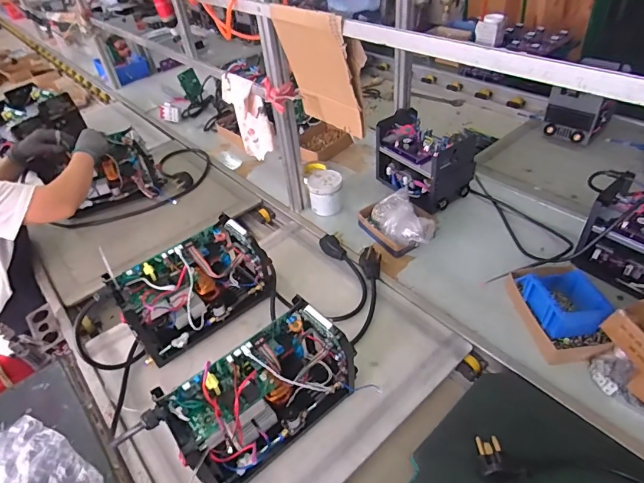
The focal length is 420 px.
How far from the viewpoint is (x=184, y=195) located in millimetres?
1335

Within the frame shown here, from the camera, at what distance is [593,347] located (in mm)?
775

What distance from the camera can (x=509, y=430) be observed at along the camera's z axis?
66.5cm

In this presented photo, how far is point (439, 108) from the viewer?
185.5cm

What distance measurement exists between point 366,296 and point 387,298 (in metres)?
0.047

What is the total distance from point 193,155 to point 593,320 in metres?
1.313

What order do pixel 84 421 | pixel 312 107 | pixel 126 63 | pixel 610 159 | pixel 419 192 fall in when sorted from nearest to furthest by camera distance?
1. pixel 84 421
2. pixel 312 107
3. pixel 419 192
4. pixel 610 159
5. pixel 126 63

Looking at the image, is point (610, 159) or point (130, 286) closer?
point (130, 286)

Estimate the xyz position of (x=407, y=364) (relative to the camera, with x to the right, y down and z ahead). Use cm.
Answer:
(16.8, 24.1, 81.5)

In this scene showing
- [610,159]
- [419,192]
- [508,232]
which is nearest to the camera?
[508,232]

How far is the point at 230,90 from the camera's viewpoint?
1.120 meters

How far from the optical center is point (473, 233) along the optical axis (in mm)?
1088

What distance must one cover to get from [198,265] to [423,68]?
1651 mm

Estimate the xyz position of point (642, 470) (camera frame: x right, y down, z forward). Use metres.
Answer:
(0.477, 0.342, 0.619)

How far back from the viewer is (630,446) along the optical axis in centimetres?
64.3

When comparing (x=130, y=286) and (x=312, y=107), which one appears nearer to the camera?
(x=130, y=286)

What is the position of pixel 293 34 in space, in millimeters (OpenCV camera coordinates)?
(-57, -421, 845)

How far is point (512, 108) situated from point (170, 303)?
1576mm

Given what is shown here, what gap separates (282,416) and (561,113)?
1306 millimetres

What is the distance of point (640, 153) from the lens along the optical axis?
1.271 metres

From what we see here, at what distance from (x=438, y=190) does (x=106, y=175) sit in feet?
3.297

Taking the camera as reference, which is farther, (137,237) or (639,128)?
(639,128)

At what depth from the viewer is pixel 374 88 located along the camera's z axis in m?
2.055
